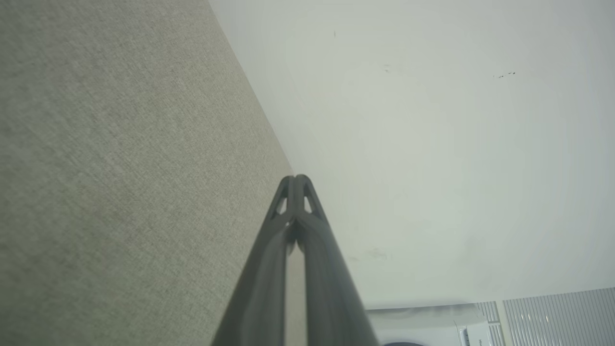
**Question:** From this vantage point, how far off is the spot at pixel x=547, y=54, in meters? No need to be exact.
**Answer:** About 0.51 meters.

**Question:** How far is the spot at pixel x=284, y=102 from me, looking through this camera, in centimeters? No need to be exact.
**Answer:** I'd estimate 62 centimeters.

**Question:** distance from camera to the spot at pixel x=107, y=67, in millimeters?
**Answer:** 161 millimeters or so.

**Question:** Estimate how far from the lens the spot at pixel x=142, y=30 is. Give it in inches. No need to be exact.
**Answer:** About 8 inches from the camera.

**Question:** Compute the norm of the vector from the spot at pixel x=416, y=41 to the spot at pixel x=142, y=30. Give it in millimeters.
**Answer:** Close to 521 millimeters.

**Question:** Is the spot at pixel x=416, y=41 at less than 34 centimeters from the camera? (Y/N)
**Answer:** N

